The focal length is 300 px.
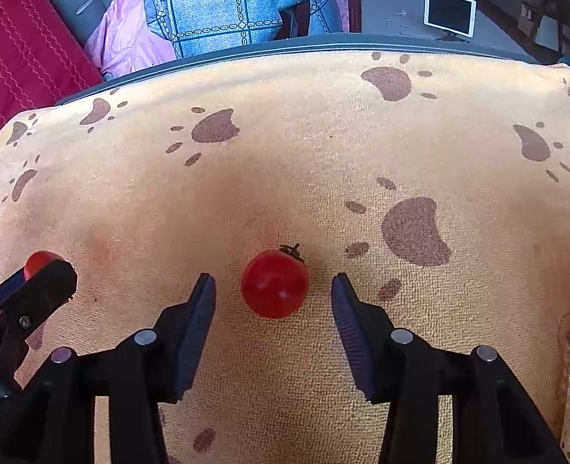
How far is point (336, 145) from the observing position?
18.5 cm

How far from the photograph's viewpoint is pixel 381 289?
133 millimetres

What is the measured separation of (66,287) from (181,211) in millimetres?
87

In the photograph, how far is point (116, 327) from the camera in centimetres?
13.9

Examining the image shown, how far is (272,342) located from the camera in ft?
0.419

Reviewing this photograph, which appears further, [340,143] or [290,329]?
[340,143]

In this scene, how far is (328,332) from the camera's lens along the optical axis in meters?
0.126

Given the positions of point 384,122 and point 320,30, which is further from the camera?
point 320,30

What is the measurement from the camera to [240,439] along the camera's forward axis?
10.5cm

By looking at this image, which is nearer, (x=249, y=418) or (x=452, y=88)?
(x=249, y=418)

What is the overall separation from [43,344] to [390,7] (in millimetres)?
1975

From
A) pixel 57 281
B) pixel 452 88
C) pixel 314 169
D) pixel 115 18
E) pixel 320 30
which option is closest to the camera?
pixel 57 281

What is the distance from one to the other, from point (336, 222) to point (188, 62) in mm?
268

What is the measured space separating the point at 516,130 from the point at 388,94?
115mm

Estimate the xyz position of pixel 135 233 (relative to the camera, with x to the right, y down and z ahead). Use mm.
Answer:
(-95, 2, 171)

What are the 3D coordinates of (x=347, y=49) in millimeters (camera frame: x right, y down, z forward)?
(61, -169, 236)

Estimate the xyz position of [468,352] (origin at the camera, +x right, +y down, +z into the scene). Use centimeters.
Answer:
(8.4, 5.7, 10.8)

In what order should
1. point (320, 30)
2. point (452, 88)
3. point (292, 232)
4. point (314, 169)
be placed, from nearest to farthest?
point (292, 232) → point (314, 169) → point (452, 88) → point (320, 30)

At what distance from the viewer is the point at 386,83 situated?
0.212 m

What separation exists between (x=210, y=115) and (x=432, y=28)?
4.807ft

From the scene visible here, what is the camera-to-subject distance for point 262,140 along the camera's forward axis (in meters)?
0.197

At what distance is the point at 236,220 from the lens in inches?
6.53

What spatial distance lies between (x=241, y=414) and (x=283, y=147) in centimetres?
15.9
